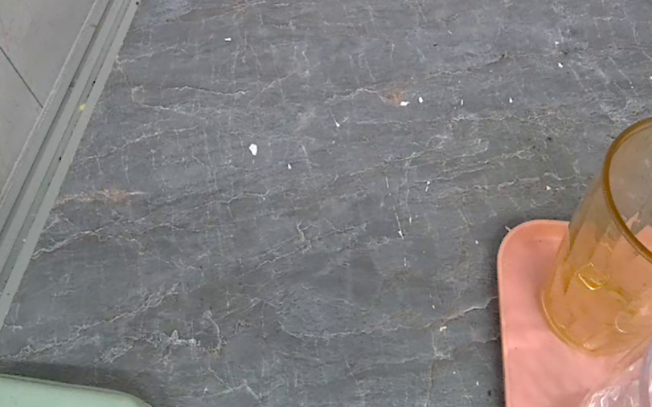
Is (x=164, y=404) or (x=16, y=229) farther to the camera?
(x=16, y=229)

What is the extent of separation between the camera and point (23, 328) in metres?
0.37

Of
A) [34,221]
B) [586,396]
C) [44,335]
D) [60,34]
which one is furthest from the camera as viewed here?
[60,34]

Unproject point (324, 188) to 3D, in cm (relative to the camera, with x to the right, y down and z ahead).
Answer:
(-0.2, -1.2, 41.4)

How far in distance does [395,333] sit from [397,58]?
8.98 inches

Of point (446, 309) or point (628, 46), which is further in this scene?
point (628, 46)

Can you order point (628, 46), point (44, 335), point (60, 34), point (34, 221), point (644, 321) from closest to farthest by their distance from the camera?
point (644, 321)
point (44, 335)
point (34, 221)
point (628, 46)
point (60, 34)

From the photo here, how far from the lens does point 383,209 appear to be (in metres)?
0.40

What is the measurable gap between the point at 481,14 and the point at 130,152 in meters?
0.33

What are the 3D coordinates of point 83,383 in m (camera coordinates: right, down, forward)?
(-0.160, 0.110, 0.353)

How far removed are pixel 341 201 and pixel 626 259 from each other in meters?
0.20

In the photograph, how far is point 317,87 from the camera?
0.46 meters

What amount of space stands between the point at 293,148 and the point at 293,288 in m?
0.11

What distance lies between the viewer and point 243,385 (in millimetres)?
349

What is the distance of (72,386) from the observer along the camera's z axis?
1.050ft

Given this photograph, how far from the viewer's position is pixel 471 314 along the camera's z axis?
36.5 centimetres

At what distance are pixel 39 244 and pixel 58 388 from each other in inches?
4.97

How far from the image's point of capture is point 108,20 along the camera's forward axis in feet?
1.75

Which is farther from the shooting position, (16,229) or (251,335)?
(16,229)

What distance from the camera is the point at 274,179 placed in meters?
0.42

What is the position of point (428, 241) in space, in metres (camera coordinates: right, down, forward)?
(0.072, 0.024, 0.391)

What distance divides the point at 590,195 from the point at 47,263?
360 mm

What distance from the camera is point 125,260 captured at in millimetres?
392
